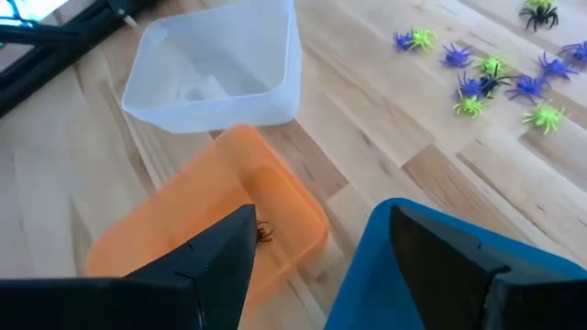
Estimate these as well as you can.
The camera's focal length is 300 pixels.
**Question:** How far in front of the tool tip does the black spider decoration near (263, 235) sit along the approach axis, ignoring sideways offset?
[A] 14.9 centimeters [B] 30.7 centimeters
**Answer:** [A]

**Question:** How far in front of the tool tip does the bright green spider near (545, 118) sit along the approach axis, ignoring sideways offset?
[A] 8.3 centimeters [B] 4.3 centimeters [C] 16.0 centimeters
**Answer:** [C]

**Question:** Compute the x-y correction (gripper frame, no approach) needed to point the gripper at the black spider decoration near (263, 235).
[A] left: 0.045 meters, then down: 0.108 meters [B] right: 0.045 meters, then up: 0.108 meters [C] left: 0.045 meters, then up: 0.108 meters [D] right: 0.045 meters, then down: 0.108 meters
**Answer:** [A]

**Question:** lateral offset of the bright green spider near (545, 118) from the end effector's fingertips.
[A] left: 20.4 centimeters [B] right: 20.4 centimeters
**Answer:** [B]

